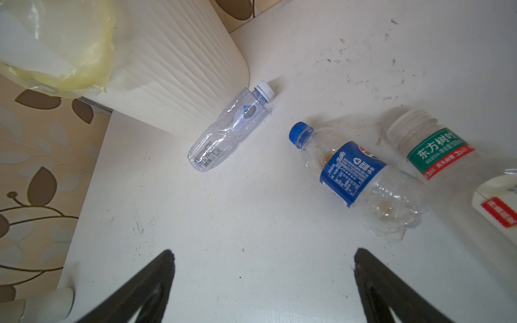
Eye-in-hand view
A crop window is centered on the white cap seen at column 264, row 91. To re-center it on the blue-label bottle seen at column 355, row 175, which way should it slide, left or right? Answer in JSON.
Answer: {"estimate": "right"}
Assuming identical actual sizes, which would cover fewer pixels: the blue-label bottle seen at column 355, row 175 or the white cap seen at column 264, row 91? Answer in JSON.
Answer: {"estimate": "the white cap"}
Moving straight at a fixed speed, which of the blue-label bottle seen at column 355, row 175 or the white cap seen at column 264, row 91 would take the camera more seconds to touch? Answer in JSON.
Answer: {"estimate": "the white cap"}
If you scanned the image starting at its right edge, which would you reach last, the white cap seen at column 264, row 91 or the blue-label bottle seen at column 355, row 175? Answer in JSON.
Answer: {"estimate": "the white cap"}
